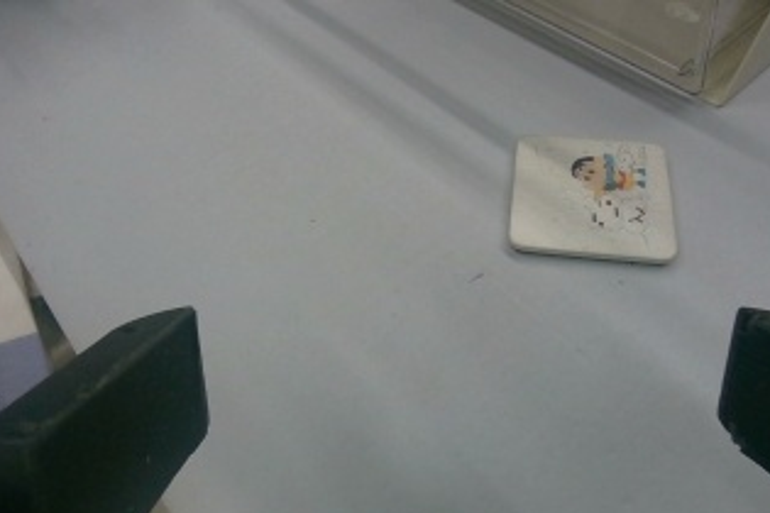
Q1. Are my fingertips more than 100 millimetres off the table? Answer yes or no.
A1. no

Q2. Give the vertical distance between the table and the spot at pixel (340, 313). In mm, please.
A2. 0 millimetres

